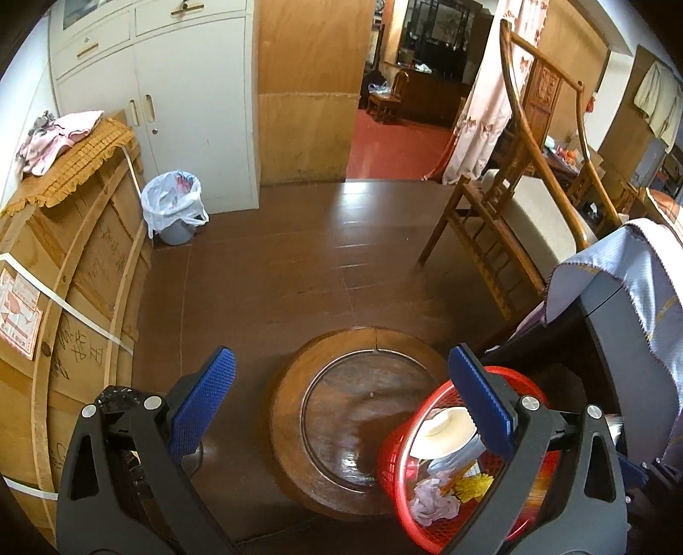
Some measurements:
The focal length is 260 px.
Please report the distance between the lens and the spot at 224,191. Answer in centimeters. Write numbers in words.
one hundred three centimetres
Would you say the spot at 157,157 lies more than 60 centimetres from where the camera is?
yes
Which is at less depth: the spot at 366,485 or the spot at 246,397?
the spot at 366,485
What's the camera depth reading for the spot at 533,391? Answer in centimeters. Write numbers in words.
twenty-two centimetres
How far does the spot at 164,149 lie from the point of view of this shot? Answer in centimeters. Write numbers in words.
seventy-six centimetres
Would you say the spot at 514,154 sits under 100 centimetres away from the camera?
yes
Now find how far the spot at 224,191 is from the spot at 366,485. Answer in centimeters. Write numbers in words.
one hundred thirteen centimetres
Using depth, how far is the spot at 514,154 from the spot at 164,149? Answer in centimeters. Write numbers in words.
one hundred seventeen centimetres
